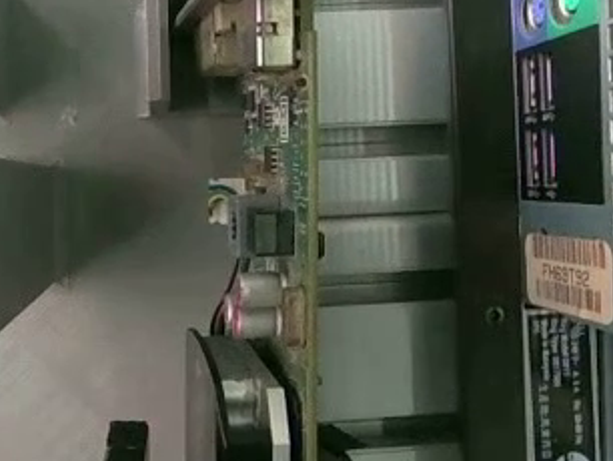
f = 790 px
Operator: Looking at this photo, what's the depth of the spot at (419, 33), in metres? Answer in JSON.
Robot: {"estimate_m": 0.218}
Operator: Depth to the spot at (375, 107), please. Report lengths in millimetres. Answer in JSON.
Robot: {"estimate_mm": 218}
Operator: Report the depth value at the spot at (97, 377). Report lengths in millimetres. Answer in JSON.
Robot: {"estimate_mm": 203}
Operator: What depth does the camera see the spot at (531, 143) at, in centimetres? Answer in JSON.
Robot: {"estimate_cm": 19.9}
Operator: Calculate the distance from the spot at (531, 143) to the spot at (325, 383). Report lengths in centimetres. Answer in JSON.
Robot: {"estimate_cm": 8.3}
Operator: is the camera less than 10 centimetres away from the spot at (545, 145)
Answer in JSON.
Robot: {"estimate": false}
